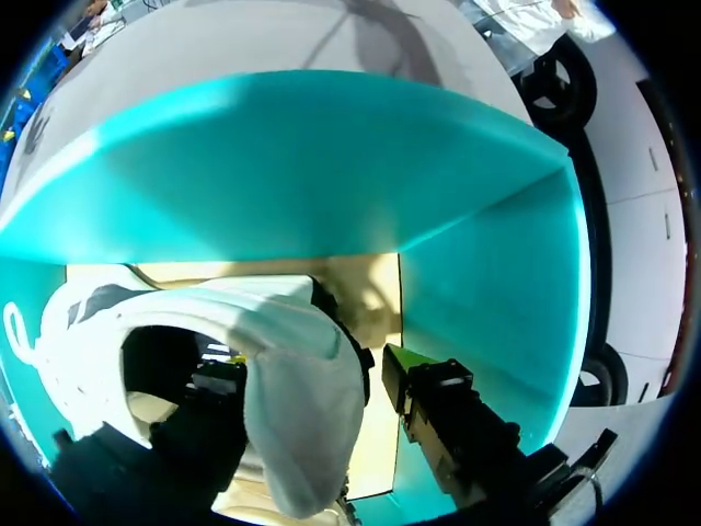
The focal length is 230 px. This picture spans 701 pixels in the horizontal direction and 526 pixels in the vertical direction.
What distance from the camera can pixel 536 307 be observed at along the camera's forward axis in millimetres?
53

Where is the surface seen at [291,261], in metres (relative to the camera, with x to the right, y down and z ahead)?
(-0.035, -0.001, 0.156)

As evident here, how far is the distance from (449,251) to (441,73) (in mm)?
254

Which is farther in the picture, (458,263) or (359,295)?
(359,295)

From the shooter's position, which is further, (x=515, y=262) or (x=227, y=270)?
(x=227, y=270)

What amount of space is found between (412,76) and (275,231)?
0.239 m

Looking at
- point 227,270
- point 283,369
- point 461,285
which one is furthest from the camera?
point 227,270

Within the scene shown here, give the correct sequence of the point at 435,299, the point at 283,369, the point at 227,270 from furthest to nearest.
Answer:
the point at 227,270 → the point at 435,299 → the point at 283,369

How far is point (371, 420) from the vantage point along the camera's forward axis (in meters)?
0.161

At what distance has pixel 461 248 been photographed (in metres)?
0.095

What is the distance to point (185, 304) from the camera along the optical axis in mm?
69

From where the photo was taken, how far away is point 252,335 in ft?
0.214

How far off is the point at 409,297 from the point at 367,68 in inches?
9.07

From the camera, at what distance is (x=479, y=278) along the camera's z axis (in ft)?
0.274

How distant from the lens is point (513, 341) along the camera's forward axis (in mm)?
63

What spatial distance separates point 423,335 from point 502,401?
7.3 centimetres

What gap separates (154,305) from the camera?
2.63 inches

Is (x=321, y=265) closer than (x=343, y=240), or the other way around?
(x=343, y=240)

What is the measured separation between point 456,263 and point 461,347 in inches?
1.60

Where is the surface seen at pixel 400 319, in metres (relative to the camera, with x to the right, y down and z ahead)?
(0.043, 0.043, 0.167)

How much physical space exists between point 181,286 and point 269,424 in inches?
5.63

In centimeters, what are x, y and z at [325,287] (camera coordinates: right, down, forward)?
(-1.2, 1.8, 16.0)

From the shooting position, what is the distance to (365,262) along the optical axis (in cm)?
16.4
